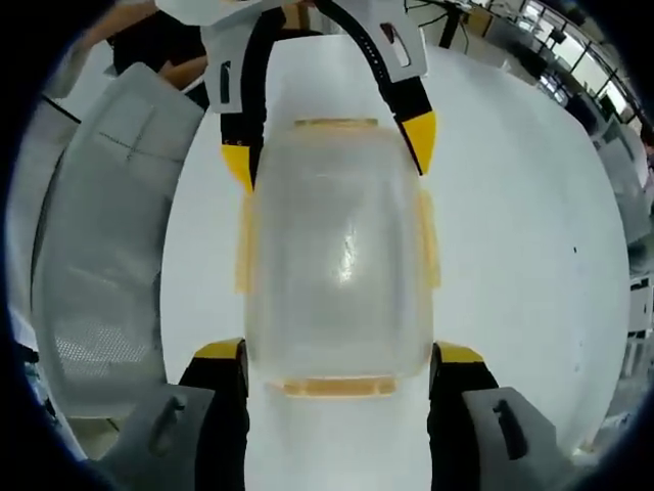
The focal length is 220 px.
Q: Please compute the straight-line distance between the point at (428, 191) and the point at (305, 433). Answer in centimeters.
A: roughly 27.0cm
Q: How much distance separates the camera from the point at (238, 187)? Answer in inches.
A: roughly 8.2in
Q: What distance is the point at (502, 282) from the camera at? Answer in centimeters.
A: roughly 17.9cm
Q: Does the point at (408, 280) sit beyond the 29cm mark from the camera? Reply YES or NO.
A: NO
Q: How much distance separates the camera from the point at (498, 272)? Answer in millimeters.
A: roughly 181mm
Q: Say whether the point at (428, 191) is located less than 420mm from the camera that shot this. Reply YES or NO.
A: YES
